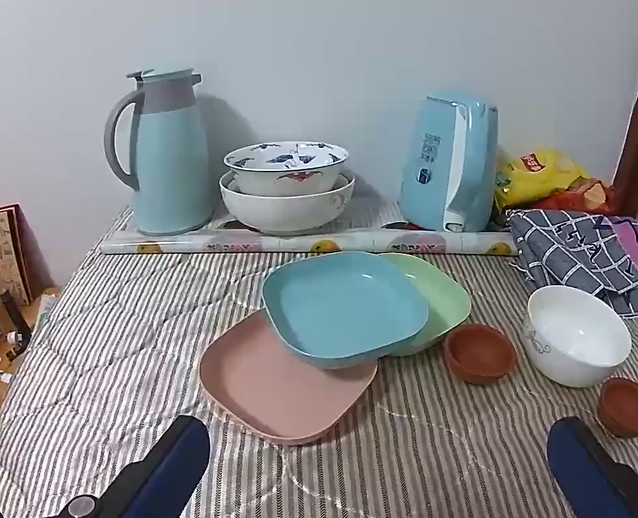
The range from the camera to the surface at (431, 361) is 378 millimetres.
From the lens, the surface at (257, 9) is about 548 millimetres away.
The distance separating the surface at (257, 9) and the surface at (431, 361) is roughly 567 millimetres.
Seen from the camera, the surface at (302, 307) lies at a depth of 400 millimetres.
